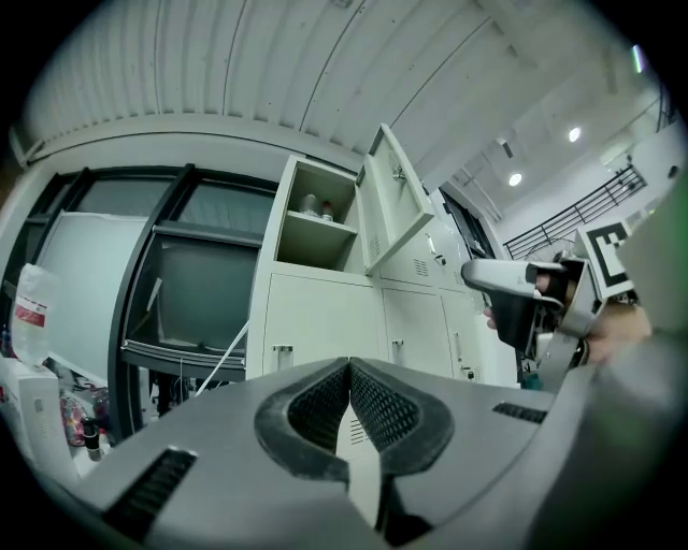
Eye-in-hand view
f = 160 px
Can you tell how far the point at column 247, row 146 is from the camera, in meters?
About 0.969 m from the camera.
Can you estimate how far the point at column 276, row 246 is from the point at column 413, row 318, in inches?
My estimate is 16.9 in.
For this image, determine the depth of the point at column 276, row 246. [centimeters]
I'd estimate 36.5 cm.
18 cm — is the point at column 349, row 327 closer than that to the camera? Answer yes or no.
no
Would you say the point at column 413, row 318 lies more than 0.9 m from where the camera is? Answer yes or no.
no
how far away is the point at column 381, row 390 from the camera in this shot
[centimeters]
7.3 cm from the camera.
